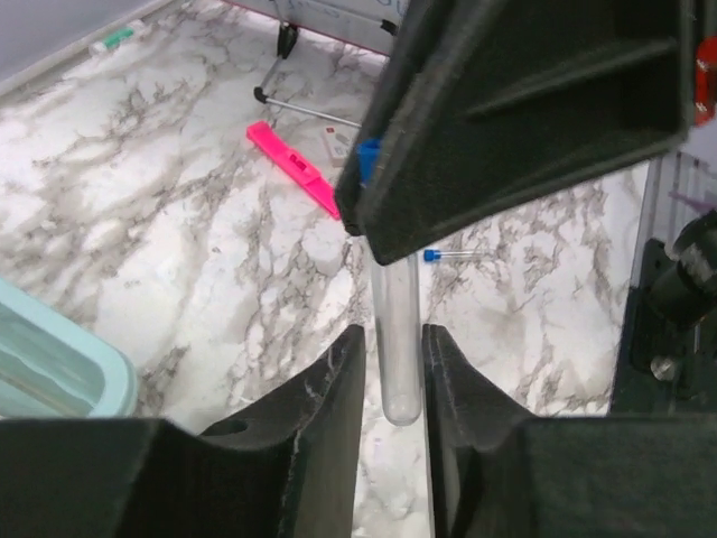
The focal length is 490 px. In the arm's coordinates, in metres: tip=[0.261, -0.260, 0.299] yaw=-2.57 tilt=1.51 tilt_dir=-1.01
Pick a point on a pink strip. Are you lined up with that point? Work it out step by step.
Pink strip: pixel (288, 159)
Where the gripper would land if lowered straight down: (396, 336)
Offset right in the picture: about -0.089 m
Offset up in the picture: about 0.358 m
Picture right, in the arm's axes = (cos(yaw), sin(yaw)) = (cos(-2.57), sin(-2.57)) = (-0.841, -0.541)
Picture up, in the arm's axes = (-sin(yaw), cos(yaw)) = (0.541, -0.841)
Move = offset right * picture right + offset up * picture up = -0.089 * (-0.841, -0.541) + 0.358 * (0.541, -0.841) = (0.269, -0.253) m
Target = tip + move = (0.261, -0.260) + (0.269, -0.253) = (0.530, -0.513) m
Distance to move = sqrt(0.269^2 + (-0.253)^2) = 0.369 m
Lined up (within 0.02 m)? 0.369 >= 0.02, so no
